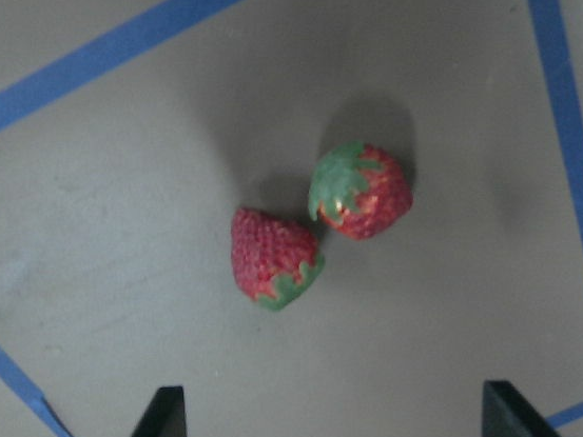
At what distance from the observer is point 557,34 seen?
0.163 metres

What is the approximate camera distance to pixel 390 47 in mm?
160

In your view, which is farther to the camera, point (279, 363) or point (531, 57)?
point (279, 363)

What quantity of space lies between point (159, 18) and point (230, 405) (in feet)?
0.524

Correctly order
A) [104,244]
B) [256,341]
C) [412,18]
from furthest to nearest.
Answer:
[256,341], [104,244], [412,18]

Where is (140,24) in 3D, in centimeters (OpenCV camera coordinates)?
(-4.7, -6.0, 15.1)

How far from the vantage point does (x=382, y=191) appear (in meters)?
0.152

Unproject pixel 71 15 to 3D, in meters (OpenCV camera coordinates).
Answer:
(-0.067, -0.062, 0.149)

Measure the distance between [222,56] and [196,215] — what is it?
57 millimetres

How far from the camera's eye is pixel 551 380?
0.744 feet

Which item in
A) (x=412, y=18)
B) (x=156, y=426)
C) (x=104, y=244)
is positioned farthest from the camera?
(x=104, y=244)

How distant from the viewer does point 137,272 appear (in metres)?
0.186

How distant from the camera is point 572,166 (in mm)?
183

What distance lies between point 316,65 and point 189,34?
0.042 meters

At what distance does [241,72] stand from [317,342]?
4.50 inches

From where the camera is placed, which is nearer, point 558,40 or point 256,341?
point 558,40

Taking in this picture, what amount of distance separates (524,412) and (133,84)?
0.148 meters

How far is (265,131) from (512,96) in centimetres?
8.7

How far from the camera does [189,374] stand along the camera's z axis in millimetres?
208

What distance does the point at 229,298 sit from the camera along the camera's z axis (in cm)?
19.4

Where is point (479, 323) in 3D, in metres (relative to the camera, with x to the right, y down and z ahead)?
(0.081, 0.045, 0.210)

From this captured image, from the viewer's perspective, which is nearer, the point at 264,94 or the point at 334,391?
the point at 264,94

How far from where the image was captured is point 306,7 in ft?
0.503
